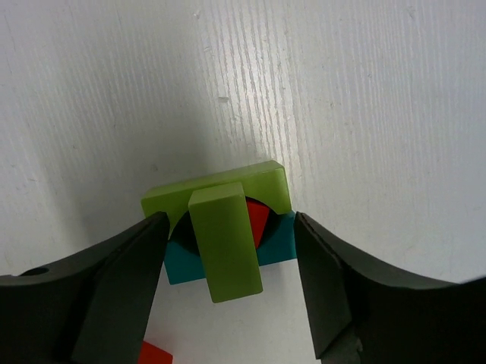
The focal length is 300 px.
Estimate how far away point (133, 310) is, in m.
0.10
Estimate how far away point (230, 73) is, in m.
0.16
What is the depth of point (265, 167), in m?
0.16
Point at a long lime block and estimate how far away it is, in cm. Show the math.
Position in the image: (218, 211)
Edge pixels: (199, 248), (252, 236)
Size in the image = sqrt((252 - 199)^2 + (248 - 236)^2) = 54 px
Physical size: about 2.5 cm
Distance = focal length * physical size / size in the image = 300 * 2.5 / 54 = 13.9 cm
